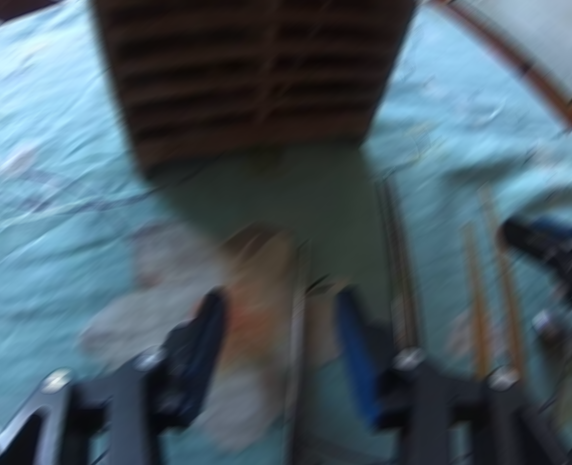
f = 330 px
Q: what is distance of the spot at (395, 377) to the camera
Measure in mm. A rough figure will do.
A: 77 mm.
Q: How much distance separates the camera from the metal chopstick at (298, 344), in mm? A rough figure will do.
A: 130 mm.
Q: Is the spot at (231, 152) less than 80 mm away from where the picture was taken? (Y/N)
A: N.
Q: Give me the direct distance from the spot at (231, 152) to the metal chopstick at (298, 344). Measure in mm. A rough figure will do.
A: 110 mm.
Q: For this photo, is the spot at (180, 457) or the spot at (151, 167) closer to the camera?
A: The spot at (180, 457).
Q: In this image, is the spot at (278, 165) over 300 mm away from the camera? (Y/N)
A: N.
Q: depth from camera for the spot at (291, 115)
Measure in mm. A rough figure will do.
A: 164 mm.
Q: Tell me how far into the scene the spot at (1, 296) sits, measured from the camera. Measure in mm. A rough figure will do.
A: 114 mm.
